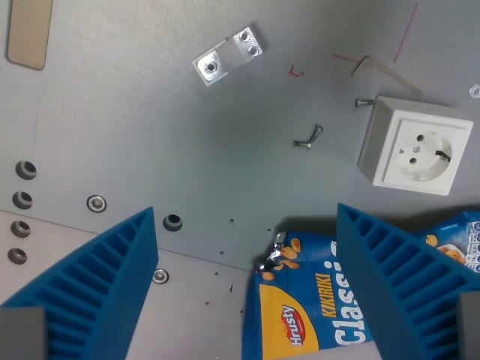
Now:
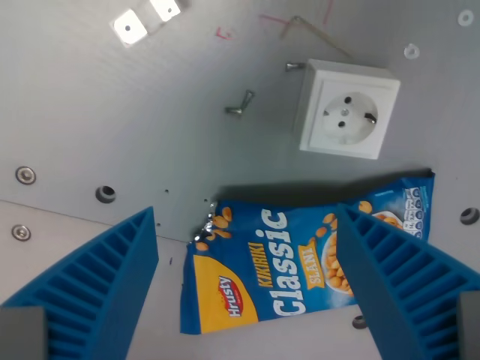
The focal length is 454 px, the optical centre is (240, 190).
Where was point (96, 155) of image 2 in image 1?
[166, 186]
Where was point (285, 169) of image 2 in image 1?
[348, 201]
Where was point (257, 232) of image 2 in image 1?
[325, 263]
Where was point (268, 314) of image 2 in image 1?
[329, 343]
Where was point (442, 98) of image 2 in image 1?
out of view
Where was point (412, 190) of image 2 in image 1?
[473, 223]
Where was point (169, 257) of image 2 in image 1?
[230, 284]
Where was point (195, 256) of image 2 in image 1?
[261, 286]
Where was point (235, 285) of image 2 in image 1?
[299, 314]
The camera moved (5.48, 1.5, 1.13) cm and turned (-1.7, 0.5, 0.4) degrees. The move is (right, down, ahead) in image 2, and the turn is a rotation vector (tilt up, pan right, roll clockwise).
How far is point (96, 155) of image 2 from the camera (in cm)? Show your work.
Match in image 1: (166, 186)
Lens distortion: small
With the camera's turn undone = (166, 186) rotated by (1.7, -0.5, -0.4) degrees = (162, 173)
Disparity in x = 162 - 96 = 66 px
Pixels from centre = 162 - 240 = -78 px
Depth = (focal length * move right - pixels from centre * move ahead) / disparity = (454 * 5.48 - (-78) * 1.13) / 66 = (2487.92 - (-88.14)) / 66 = 2576.06 / 66 = 39.0 cm
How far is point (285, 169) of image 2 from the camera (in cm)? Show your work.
Match in image 1: (348, 201)
Lens distortion: small
With the camera's turn undone = (348, 201) rotated by (1.7, -0.5, -0.4) degrees = (344, 187)
Disparity in x = 344 - 285 = 59 px
Pixels from centre = 344 - 240 = 104 px
Depth = (focal length * move right - pixels from centre * move ahead) / disparity = (454 * 5.48 - 104 * 1.13) / 59 = (2487.92 - 117.52) / 59 = 2370.4 / 59 = 40.2 cm
